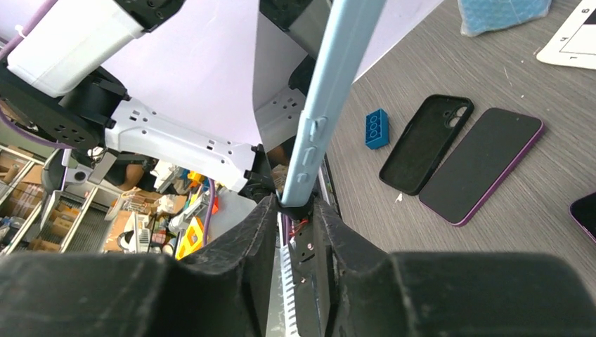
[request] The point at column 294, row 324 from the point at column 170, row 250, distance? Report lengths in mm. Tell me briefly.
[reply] Looks like 2473 millimeters.
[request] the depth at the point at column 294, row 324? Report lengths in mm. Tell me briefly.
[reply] 447 millimeters, roughly.
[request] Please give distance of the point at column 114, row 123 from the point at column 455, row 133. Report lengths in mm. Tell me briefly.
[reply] The distance is about 437 millimeters.
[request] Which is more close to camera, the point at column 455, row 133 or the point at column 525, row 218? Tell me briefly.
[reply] The point at column 525, row 218 is the nearer one.
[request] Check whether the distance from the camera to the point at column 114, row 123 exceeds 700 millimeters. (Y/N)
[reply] N.
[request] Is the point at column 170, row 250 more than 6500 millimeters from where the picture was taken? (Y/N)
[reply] N.
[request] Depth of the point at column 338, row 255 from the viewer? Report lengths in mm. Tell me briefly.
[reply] 76 millimeters.
